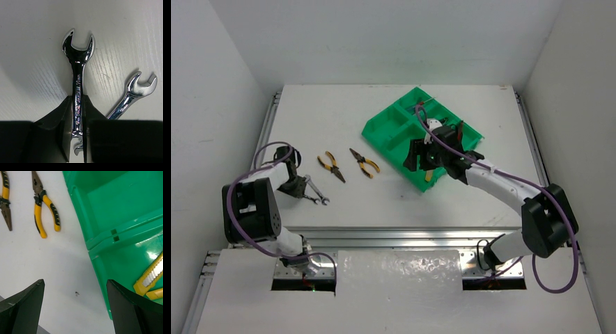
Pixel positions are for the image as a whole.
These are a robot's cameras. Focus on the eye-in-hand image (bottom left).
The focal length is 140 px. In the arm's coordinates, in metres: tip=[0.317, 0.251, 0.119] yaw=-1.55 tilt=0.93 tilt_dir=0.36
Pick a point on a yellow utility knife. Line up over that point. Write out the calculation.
Yellow utility knife: at (160, 267)
Going straight down, the gripper lands at: (98, 275)
Error right in the image ~ 0.091 m
Error up in the image ~ 0.011 m
Image right, in the arm's axes = (cos(yaw), sin(yaw)) = (cos(-1.55), sin(-1.55)) = (0.021, -1.000)
Image up, in the arm's axes = (-sin(yaw), cos(yaw)) = (1.000, 0.021)
Move = error right * image right + error up * image up = 0.091 * (0.021, -1.000) + 0.011 * (1.000, 0.021) = (0.013, -0.091) m
Target = tip + move = (0.317, 0.251) + (0.013, -0.091) = (0.330, 0.160) m
Length of the move = sqrt(0.013**2 + (-0.091)**2) = 0.092 m
Lined up before the move (within 0.02 m)? 0.092 >= 0.02, so no
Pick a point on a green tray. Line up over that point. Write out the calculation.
Green tray: at (104, 223)
Going straight down, the gripper lands at: (98, 275)
Error right in the image ~ 0.003 m
Error up in the image ~ 0.092 m
Image right, in the arm's axes = (cos(yaw), sin(yaw)) = (cos(-1.55), sin(-1.55)) = (0.021, -1.000)
Image up, in the arm's axes = (-sin(yaw), cos(yaw)) = (1.000, 0.021)
Move = error right * image right + error up * image up = 0.003 * (0.021, -1.000) + 0.092 * (1.000, 0.021) = (0.092, -0.001) m
Target = tip + move = (0.317, 0.251) + (0.092, -0.001) = (0.409, 0.250) m
Length of the move = sqrt(0.092**2 + (-0.001)**2) = 0.092 m
Lined up before the move (within 0.02 m)? 0.092 >= 0.02, so no
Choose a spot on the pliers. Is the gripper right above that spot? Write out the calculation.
Pliers: at (2, 200)
Going straight down, the gripper lands at: (98, 275)
Error right in the image ~ -0.244 m
Error up in the image ~ 0.174 m
Image right, in the arm's axes = (cos(yaw), sin(yaw)) = (cos(-1.55), sin(-1.55)) = (0.021, -1.000)
Image up, in the arm's axes = (-sin(yaw), cos(yaw)) = (1.000, 0.021)
Move = error right * image right + error up * image up = -0.244 * (0.021, -1.000) + 0.174 * (1.000, 0.021) = (0.169, 0.248) m
Target = tip + move = (0.317, 0.251) + (0.169, 0.248) = (0.486, 0.499) m
Length of the move = sqrt(0.169**2 + 0.248**2) = 0.300 m
Lined up (within 0.02 m)? 0.300 >= 0.02, so no
